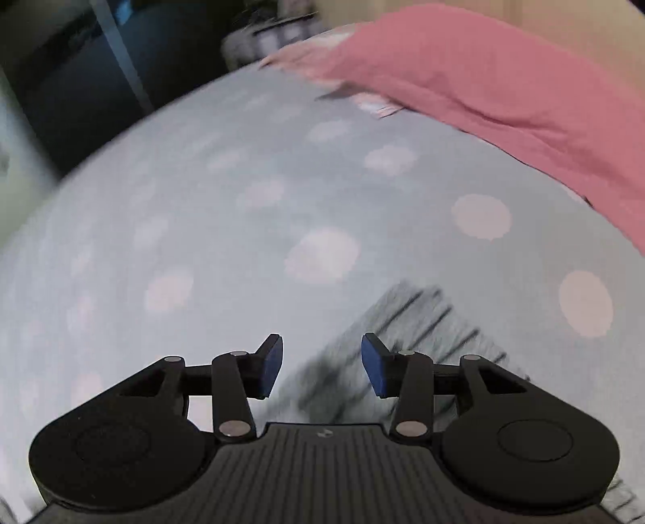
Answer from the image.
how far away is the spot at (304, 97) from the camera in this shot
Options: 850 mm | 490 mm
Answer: 490 mm
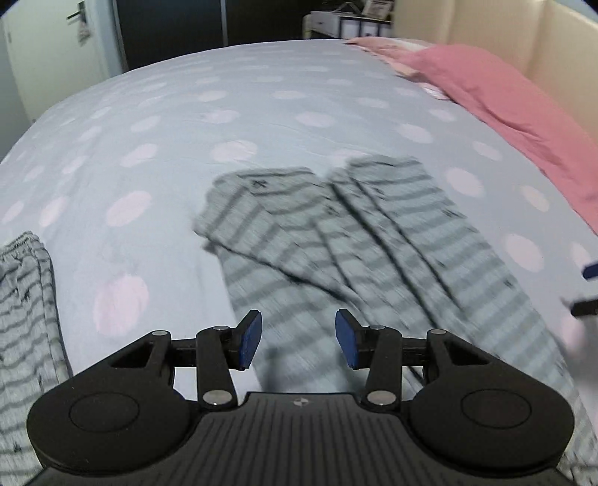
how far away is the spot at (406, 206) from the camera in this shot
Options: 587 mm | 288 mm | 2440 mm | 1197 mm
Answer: 288 mm
